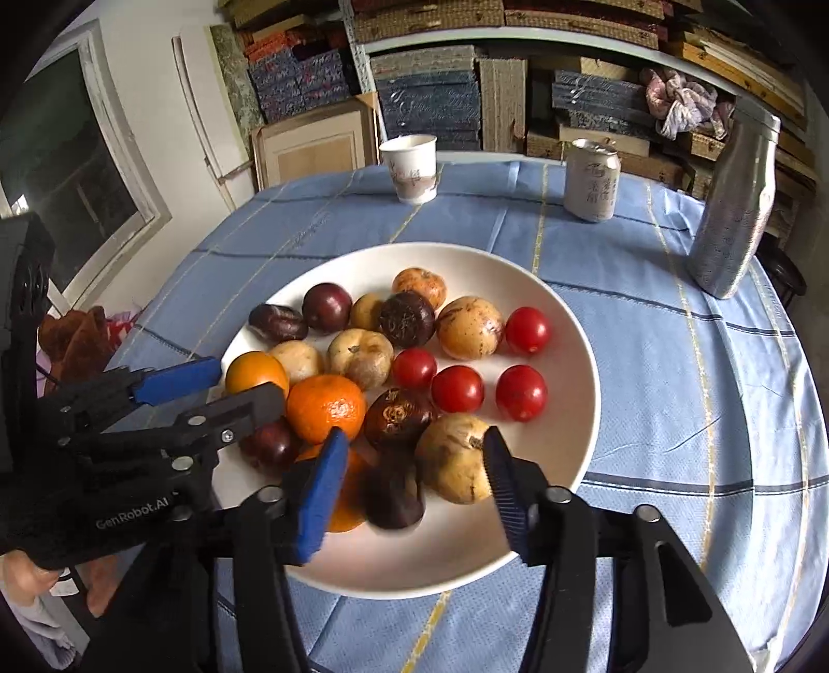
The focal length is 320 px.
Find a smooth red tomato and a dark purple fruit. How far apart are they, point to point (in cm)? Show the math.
Smooth red tomato: at (528, 330), depth ≈ 19.2 cm
Dark purple fruit: at (326, 305), depth ≈ 22.6 cm
Offset in the image plane ≈ 13.7 cm
Depth offset = 22.6 − 19.2 = 3.4 cm
Distance = √(offset in the image plane² + depth offset²) = √(13.7² + 3.4²) = 14.1 cm
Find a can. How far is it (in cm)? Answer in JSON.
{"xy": [594, 166], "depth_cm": 25.9}
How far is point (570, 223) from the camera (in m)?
0.317
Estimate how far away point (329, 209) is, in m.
0.427
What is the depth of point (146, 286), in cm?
90.2
